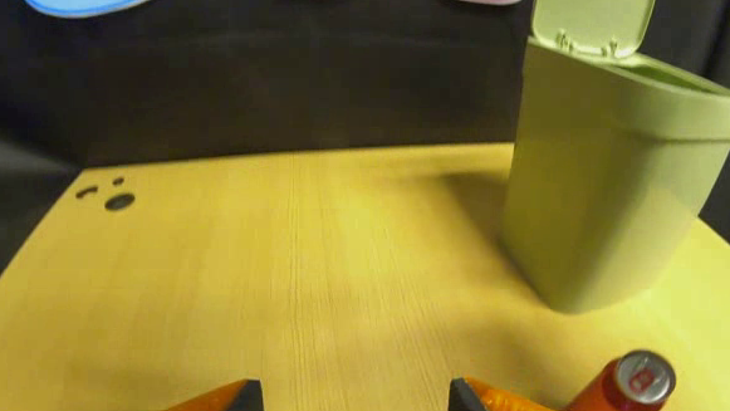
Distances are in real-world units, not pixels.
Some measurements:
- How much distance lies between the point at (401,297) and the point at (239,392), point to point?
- About 11.6 inches
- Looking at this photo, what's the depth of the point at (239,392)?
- About 4.9 inches
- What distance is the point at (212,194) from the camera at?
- About 21.9 inches
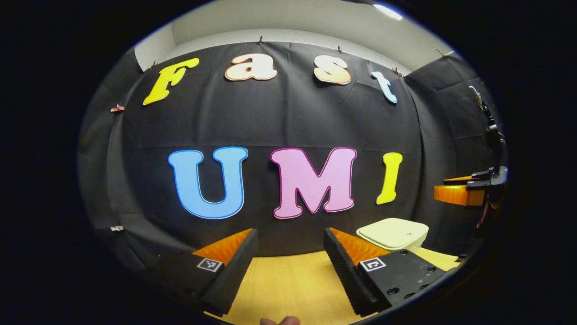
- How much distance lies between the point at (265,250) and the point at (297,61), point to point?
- About 35.5 inches
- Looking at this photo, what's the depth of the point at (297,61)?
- About 16.4 inches
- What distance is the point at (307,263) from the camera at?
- About 20.6 inches
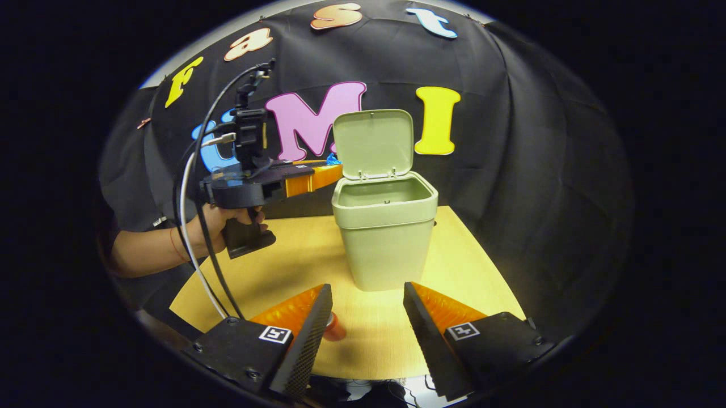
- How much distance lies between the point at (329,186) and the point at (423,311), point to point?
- About 26.4 inches
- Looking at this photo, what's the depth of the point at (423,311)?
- About 3.8 inches
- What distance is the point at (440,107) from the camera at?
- About 18.9 inches
